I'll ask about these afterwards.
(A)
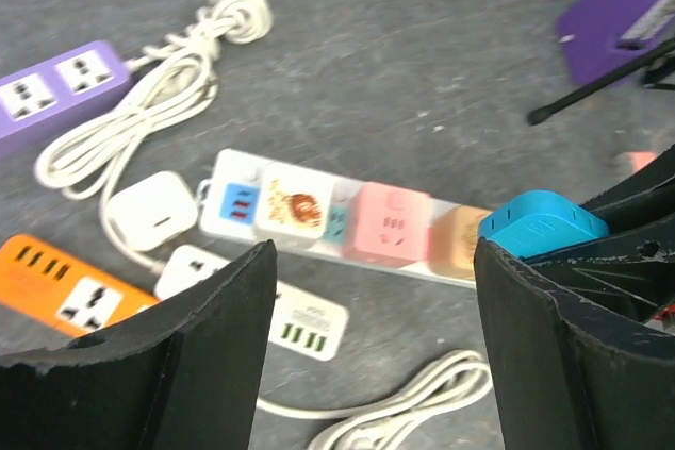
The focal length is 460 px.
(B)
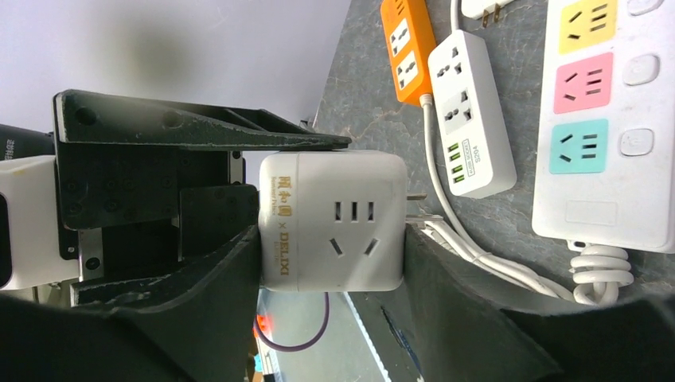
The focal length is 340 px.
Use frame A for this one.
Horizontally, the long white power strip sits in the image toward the left.
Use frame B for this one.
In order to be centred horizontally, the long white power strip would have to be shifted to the left.
